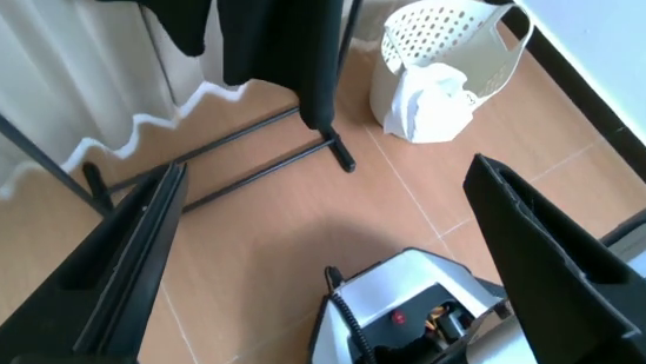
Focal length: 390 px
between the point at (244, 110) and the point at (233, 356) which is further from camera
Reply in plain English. Of the point at (244, 110) and the point at (233, 356), the more remote from the camera is the point at (244, 110).
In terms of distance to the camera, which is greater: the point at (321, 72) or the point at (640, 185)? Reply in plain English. When the point at (321, 72) and the point at (640, 185) are compared by camera distance, the farther is the point at (640, 185).
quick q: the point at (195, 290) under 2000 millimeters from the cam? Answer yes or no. yes
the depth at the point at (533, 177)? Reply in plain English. In camera coordinates, the point at (533, 177) has a depth of 1451 millimeters.
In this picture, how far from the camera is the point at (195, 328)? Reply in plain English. The distance from the camera to the point at (195, 328) is 1069 millimeters.
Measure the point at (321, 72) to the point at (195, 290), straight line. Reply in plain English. The Euclidean distance from the point at (321, 72) to the point at (195, 290) measures 823 millimeters.
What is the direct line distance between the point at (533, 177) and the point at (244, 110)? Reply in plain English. The point at (244, 110) lies at a distance from the point at (533, 177) of about 1078 millimeters.
